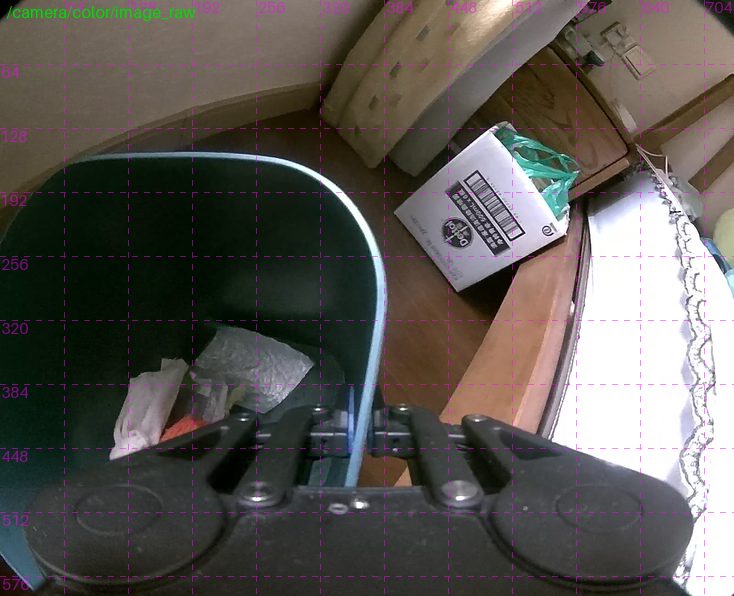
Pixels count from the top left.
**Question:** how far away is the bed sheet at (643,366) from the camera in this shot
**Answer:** 21.7 cm.

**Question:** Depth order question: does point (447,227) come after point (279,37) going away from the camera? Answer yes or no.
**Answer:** Yes.

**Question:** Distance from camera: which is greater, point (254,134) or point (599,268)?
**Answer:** Point (254,134).

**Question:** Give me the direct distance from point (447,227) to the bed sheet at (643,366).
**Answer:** 43.8 cm.

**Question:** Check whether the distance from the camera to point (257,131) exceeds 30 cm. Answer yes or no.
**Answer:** Yes.

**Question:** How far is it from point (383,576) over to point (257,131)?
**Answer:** 65.0 cm.

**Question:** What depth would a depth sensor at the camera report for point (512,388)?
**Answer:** 29.9 cm.

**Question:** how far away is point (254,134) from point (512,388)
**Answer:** 57.2 cm.

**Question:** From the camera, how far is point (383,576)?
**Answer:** 3.5 cm.

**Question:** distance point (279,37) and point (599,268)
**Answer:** 59.7 cm.

